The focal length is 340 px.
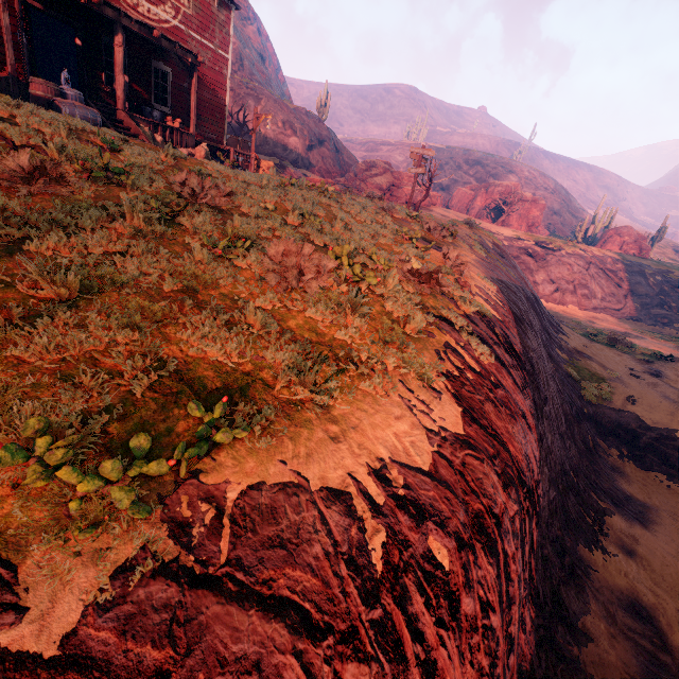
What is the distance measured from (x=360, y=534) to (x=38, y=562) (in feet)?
7.21

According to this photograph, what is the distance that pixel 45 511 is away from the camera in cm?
213

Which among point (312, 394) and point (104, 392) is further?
point (312, 394)

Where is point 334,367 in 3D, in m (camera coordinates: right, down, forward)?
(-0.06, 0.37, 4.45)

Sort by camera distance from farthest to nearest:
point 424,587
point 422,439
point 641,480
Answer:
point 641,480, point 422,439, point 424,587

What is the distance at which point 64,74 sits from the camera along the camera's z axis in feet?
31.6

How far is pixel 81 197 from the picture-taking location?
5.54 meters

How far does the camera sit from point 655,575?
8.45m

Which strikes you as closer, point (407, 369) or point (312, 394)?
point (312, 394)

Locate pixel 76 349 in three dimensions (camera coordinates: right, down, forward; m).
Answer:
(-2.44, 0.09, 3.15)

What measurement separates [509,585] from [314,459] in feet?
10.3

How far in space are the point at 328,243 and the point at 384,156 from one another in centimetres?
6658

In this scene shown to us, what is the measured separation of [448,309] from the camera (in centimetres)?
740

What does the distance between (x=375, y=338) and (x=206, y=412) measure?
2872 millimetres

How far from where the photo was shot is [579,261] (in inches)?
1255

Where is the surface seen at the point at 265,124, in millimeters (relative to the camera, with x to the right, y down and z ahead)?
(-7011, -20428, 32281)

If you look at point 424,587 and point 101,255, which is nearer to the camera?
point 424,587

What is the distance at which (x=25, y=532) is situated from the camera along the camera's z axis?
2086mm

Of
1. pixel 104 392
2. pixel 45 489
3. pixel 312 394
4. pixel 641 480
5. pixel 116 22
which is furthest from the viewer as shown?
pixel 641 480

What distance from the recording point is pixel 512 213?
40562 millimetres

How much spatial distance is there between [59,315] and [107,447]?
5.40ft

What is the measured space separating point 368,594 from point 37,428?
2676 mm

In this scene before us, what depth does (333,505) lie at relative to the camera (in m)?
3.01
